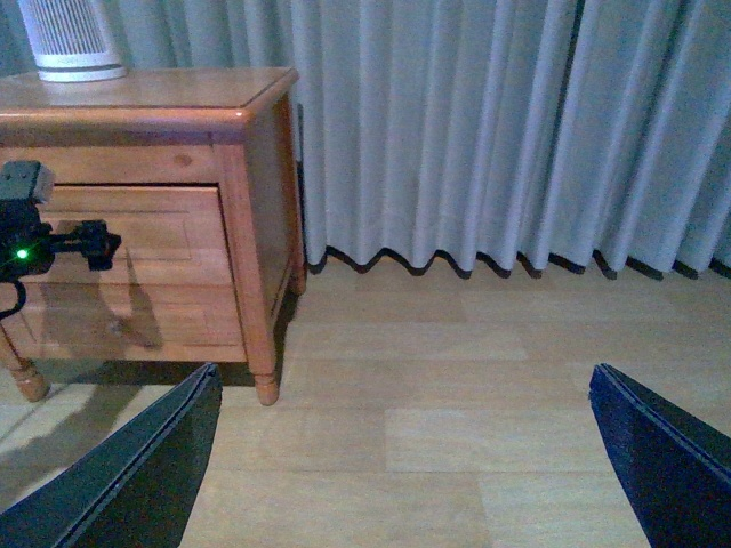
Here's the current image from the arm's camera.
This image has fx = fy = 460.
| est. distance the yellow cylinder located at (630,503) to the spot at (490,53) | Not in view |
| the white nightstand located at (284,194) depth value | No white nightstand visible |
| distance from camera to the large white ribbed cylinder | 27 inches |
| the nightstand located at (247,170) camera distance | 22 inches |
